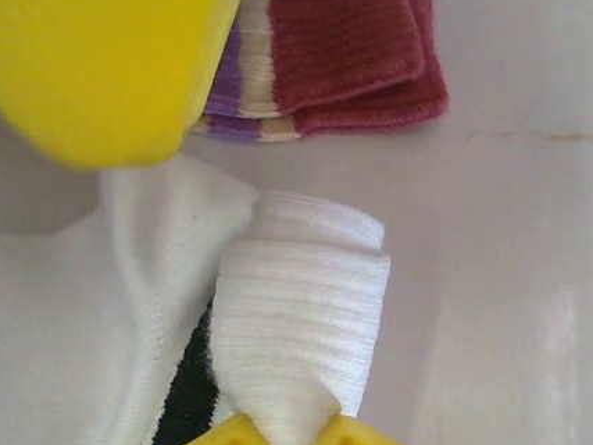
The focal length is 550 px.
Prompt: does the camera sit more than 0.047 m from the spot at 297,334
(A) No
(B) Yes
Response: (B)

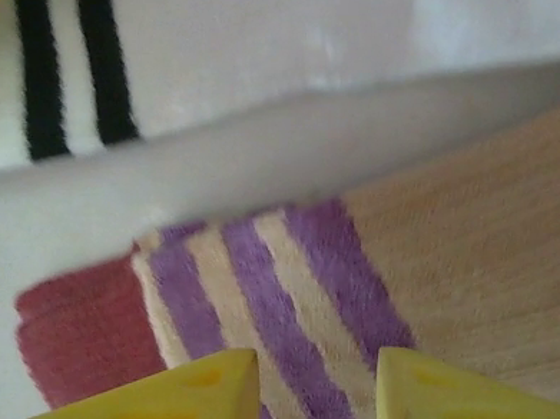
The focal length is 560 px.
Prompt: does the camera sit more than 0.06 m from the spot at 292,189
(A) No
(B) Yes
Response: (B)

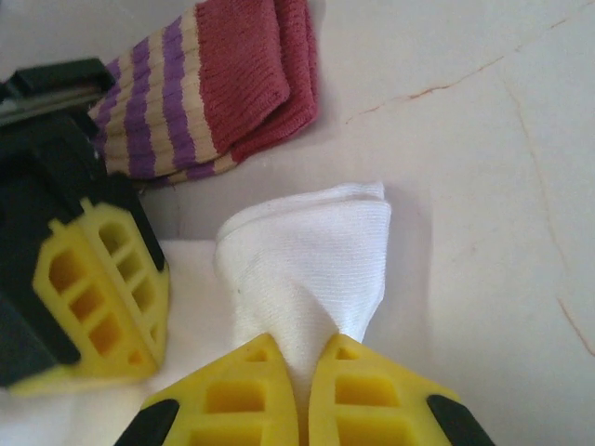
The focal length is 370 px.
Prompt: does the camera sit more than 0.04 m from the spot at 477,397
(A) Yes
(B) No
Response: (A)

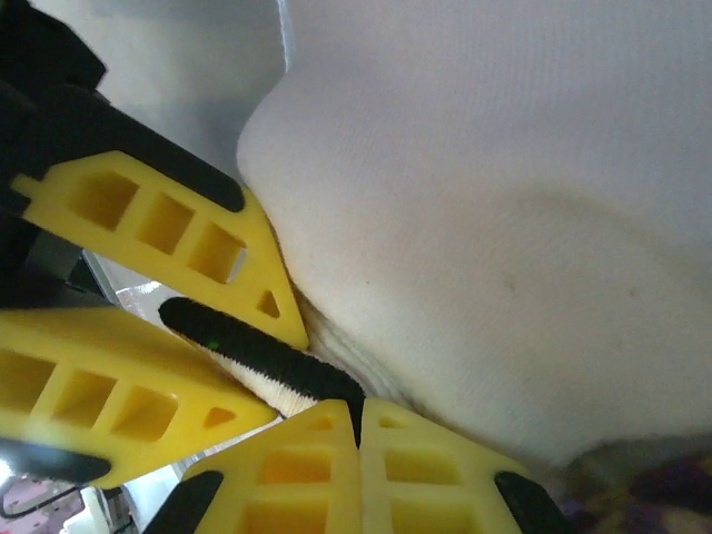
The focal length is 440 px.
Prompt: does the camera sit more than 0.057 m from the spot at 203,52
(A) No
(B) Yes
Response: (B)

